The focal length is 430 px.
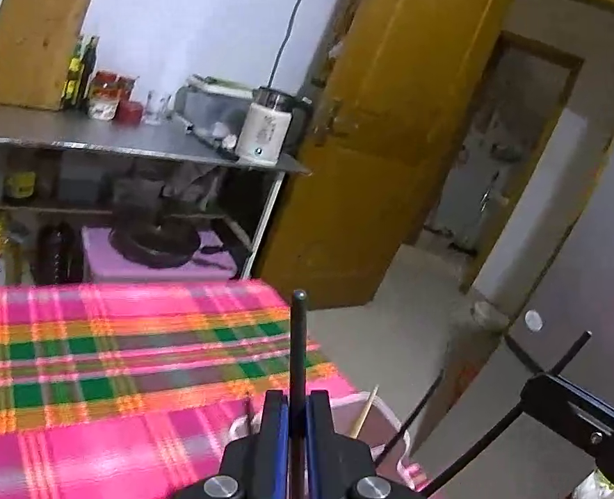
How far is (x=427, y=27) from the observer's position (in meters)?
1.517

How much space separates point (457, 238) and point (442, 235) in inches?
7.93

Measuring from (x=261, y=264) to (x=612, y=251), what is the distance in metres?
1.294

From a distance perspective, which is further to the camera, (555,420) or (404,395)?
(404,395)

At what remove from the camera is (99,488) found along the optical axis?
1.024 feet

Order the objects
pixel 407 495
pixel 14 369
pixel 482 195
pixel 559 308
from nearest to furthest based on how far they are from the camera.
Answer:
pixel 407 495, pixel 14 369, pixel 559 308, pixel 482 195

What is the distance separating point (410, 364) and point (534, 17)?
8.983ft

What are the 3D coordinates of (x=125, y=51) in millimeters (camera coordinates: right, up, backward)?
(-641, 726, -1322)

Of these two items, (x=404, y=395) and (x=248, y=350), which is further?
(x=404, y=395)

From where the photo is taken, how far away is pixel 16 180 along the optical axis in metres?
1.191

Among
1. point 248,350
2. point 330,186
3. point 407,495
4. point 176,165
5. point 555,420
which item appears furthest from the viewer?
point 330,186

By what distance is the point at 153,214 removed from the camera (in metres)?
1.492

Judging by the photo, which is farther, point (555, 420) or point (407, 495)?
point (555, 420)

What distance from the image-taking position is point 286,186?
5.361 ft

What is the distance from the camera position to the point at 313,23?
1.661 m

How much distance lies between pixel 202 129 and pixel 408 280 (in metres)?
1.903

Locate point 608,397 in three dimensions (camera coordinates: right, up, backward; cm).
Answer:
(79.8, -36.5, -86.7)

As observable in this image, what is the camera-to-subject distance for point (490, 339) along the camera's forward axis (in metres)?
2.580

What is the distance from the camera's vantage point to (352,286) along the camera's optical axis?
7.190ft

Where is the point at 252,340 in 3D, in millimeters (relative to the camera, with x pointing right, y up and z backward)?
(-78, -130, -604)

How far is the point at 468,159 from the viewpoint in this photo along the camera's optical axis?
11.804 feet

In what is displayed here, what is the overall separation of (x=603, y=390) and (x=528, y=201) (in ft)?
7.077

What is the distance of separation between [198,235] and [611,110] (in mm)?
2660
